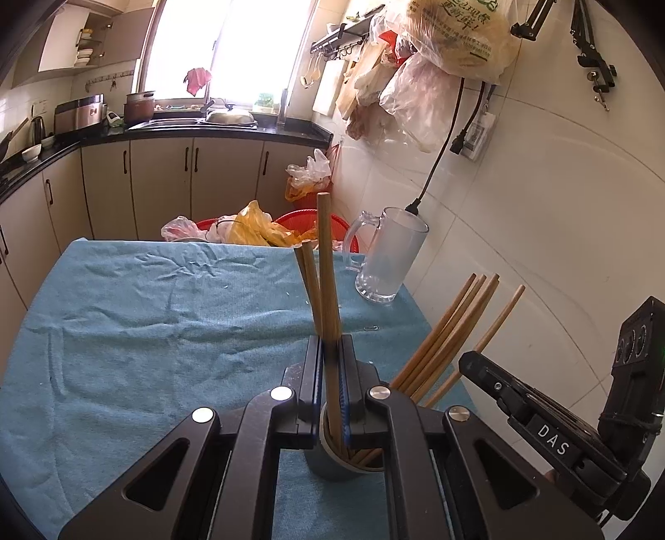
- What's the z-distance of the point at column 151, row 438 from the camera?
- around 172 millimetres
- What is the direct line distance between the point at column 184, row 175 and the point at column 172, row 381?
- around 1227 millimetres
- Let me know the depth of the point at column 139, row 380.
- around 215 millimetres
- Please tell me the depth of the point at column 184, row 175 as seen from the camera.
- around 1100 millimetres
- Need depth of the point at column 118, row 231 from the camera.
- around 1134 millimetres
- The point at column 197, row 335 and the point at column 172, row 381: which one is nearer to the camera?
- the point at column 172, row 381
